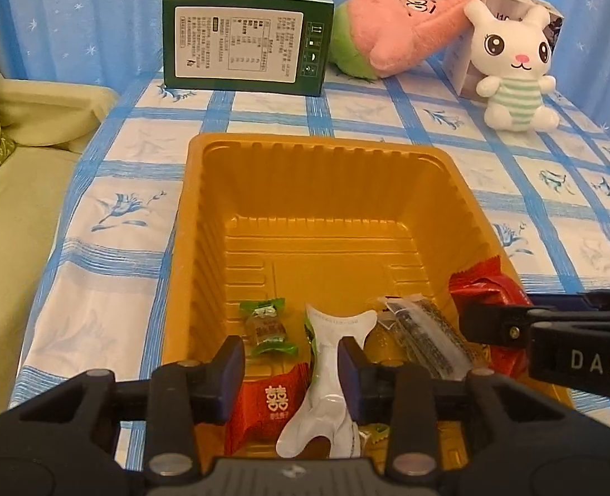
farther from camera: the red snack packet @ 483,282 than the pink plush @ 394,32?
No
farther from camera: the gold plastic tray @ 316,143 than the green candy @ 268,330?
Yes
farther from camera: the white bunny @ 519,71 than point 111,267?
Yes
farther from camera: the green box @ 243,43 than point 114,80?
No
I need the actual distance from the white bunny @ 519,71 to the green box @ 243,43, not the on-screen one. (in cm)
I'd say 36.1 centimetres.
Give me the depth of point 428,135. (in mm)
Somewhere near 481 millimetres.
